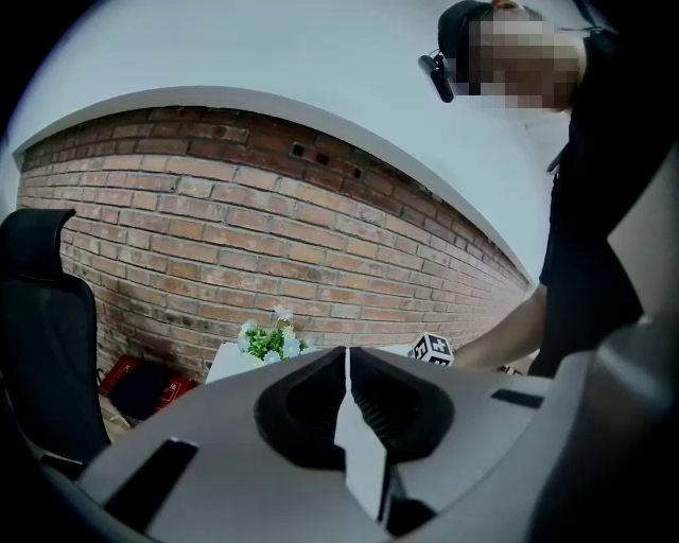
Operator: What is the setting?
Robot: It is an indoor room with an exposed brick wall and a white table.
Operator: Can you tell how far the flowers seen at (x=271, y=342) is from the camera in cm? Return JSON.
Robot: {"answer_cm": 36.3}
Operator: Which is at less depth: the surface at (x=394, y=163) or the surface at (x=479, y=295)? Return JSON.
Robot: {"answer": "surface at (x=394, y=163)"}
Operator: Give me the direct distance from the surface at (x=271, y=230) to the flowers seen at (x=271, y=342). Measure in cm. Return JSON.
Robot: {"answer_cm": 30.1}
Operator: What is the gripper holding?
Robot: Nothing that can be seen.
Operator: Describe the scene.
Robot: A fisheye view past a gripper's dark jaws shows a room with a brick wall below a pale upper wall. A person in dark clothes and a cap, with a blurred face, stands on the right with an arm reaching down near a black-and-white patterned cube. A flowering plant sits on a white surface near the middle, and a black chair is on the left.
